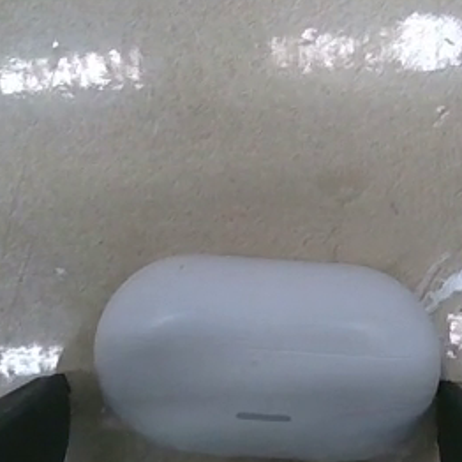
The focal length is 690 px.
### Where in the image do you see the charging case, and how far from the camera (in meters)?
(268,357), 0.126 m

